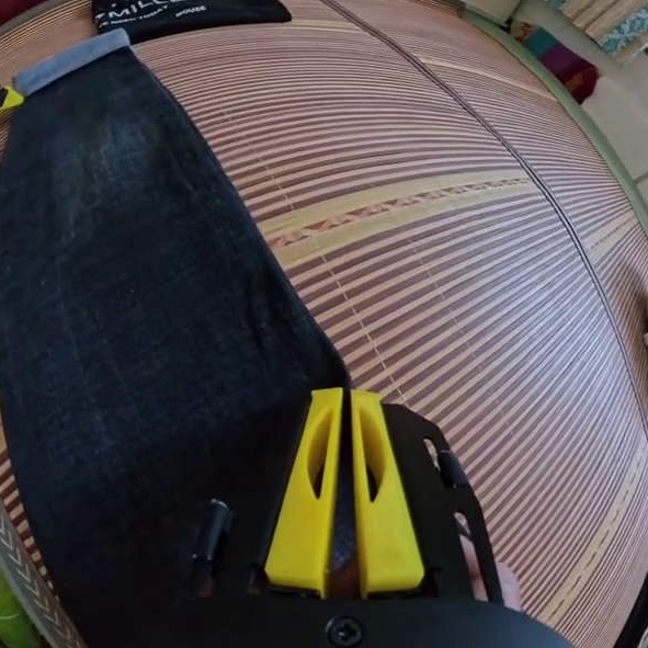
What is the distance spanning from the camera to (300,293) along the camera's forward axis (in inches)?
11.24

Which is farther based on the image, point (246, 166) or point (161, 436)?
point (246, 166)

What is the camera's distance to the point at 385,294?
1.022 feet

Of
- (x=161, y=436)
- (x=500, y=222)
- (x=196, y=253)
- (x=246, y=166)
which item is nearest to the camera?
(x=161, y=436)

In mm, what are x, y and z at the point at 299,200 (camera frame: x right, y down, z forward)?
(-27, -133, 323)

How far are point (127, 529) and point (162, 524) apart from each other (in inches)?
1.27

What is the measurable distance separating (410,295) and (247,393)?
194 mm

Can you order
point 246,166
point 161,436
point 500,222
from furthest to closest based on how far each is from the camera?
point 500,222 > point 246,166 > point 161,436

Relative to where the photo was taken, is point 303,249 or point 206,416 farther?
point 303,249

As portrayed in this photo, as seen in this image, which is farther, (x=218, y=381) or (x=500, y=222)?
(x=500, y=222)

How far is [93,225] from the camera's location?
255 millimetres

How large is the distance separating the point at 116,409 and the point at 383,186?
14.44 inches

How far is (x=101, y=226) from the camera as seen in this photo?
0.256 metres

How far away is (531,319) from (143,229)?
0.472 meters

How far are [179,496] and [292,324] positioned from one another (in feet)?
0.554

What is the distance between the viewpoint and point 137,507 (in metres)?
0.191

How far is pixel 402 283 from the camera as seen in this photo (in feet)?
1.059

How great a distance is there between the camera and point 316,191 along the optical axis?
1.094 ft

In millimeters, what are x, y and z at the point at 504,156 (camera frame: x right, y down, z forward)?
(340, -350, 508)

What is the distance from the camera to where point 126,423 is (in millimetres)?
211

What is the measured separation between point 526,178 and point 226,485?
0.701 meters

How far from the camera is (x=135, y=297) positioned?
243 millimetres

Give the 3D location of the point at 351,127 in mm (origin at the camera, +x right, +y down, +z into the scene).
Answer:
(32, -277, 394)
